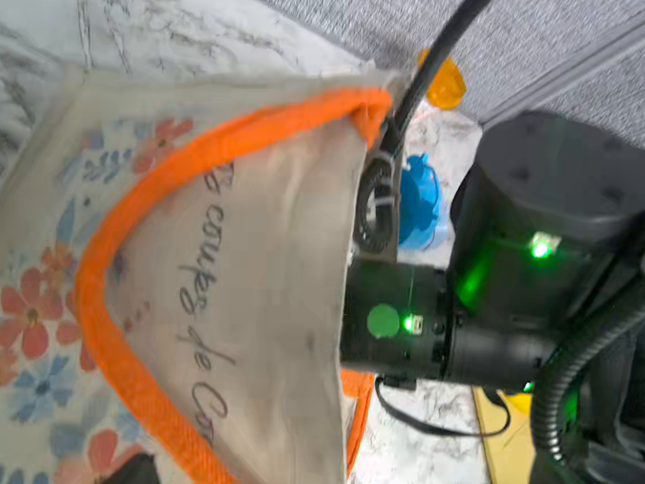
Which lies at a shorter distance from the camera: pixel 542,83 or pixel 603,269?
Answer: Pixel 603,269
How far does the camera sit from pixel 426,371?
Answer: 16.8 cm
what's the real distance pixel 543,270 to pixel 374,39
Answer: 65.2 cm
Could you estimate how much farther pixel 374,39 is from the camera than pixel 384,443?
Answer: 21.7 cm
Please identify which of pixel 543,270 and pixel 433,119 is nearest the camera.
Answer: Pixel 543,270
